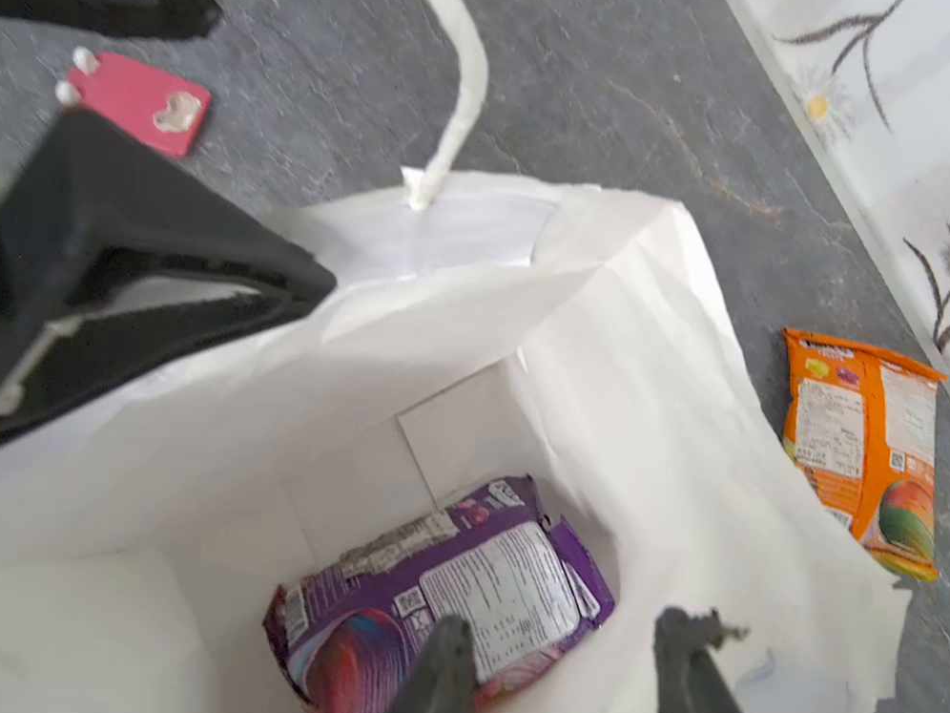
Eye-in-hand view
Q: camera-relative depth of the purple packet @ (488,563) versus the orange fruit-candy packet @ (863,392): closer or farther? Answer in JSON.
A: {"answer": "closer"}
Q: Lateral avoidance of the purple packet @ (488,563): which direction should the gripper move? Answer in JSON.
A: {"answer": "right"}
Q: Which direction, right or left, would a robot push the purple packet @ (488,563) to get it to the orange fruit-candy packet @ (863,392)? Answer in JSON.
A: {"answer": "right"}
